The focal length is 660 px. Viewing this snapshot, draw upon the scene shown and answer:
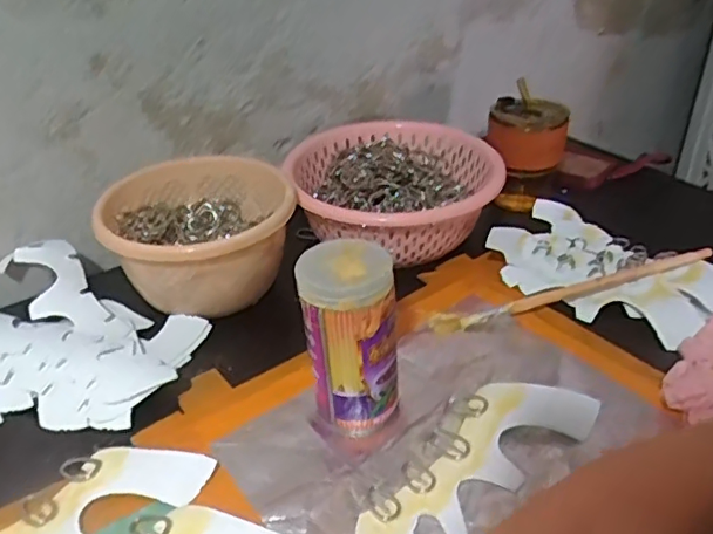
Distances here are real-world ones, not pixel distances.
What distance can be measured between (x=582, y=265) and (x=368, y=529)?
12.97 inches

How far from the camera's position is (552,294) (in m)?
0.58

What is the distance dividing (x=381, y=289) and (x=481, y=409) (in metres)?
0.13

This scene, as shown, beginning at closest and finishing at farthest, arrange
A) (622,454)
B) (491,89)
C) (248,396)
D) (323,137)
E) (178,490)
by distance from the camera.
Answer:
1. (622,454)
2. (178,490)
3. (248,396)
4. (323,137)
5. (491,89)

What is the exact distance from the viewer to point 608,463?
311 mm

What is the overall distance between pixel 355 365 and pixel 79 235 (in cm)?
34.1

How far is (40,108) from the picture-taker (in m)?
0.57

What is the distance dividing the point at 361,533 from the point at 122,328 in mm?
284

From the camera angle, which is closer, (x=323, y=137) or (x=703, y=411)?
(x=703, y=411)

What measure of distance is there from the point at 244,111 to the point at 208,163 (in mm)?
80

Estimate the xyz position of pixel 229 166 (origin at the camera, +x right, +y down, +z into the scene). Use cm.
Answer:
(-12.4, -9.8, 63.8)

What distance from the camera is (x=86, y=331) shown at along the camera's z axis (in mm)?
569

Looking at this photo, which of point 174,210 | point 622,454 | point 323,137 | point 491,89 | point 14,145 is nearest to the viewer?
point 622,454

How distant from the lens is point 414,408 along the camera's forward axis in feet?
1.65

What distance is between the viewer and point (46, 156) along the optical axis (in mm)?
595

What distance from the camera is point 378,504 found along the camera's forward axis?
1.436 ft

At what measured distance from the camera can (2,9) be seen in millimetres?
522

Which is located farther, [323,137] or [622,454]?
[323,137]

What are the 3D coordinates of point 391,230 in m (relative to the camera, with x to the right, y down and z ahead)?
(0.031, -0.034, 0.596)

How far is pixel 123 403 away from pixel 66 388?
0.05 meters

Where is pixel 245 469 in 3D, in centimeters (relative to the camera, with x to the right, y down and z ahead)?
(-7.8, 14.3, 46.4)

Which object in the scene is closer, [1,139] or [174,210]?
[1,139]

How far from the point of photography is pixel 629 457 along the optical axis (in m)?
0.31
